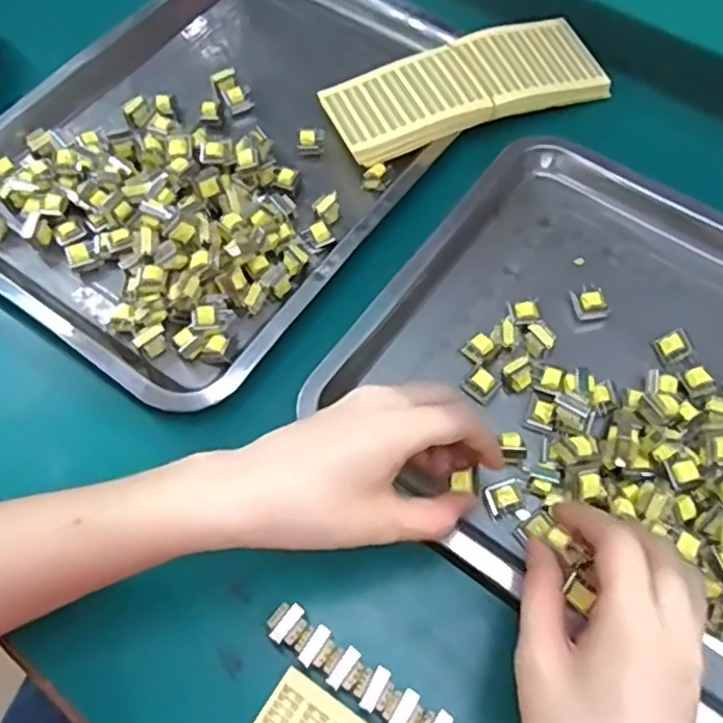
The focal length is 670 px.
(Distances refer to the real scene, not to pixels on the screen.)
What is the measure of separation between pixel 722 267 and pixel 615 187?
9.2 cm

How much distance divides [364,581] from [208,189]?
268 millimetres

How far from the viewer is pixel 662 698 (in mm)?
245

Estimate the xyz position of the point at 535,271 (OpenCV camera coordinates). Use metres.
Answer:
(0.120, -0.062, 0.459)

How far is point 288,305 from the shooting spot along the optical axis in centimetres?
43.4

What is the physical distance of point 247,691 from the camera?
349mm

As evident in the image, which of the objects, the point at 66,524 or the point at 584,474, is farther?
the point at 584,474

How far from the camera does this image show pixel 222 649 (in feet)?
1.174

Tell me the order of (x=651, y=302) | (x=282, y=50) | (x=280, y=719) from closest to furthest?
1. (x=280, y=719)
2. (x=651, y=302)
3. (x=282, y=50)

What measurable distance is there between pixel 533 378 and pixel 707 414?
0.334 feet

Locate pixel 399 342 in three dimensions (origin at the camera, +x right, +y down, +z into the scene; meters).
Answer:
(0.025, -0.013, 0.432)

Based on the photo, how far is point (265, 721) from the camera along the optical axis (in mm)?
342

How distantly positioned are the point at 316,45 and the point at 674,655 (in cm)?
52.7

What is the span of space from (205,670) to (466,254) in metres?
0.296

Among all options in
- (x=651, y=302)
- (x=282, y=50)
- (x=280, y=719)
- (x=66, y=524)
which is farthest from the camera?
(x=282, y=50)

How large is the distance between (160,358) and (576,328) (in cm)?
27.0

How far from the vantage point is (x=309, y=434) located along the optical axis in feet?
0.994

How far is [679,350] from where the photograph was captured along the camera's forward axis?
1.339 ft

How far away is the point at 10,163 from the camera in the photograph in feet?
1.595

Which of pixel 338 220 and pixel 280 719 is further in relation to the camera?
pixel 338 220

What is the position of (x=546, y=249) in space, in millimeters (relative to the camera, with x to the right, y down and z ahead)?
(130, -79, 466)

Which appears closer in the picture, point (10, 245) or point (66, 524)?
point (66, 524)

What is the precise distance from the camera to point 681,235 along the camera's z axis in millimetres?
463
